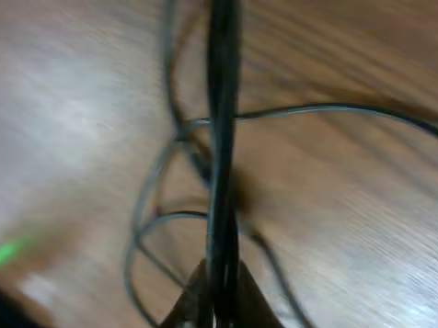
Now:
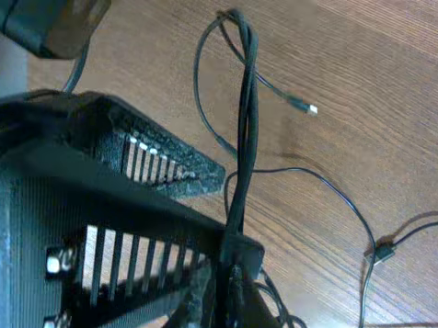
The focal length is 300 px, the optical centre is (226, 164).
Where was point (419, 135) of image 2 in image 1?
out of view
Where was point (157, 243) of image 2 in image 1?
moved
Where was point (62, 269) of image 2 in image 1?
moved
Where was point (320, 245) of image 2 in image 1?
out of view
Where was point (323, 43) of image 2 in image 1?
out of view
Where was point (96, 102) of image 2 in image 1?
moved
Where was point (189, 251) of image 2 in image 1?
moved
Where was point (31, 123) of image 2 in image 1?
moved
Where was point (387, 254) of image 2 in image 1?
out of view
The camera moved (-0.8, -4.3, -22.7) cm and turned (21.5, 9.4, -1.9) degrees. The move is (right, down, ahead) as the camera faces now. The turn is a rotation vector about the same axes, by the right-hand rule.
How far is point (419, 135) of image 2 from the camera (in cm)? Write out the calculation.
In image 1: out of view, so can't triangulate
Depth ≈ 32.7 cm
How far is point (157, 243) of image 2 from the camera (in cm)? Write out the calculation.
In image 1: it moved, so can't triangulate
Depth ≈ 8.4 cm
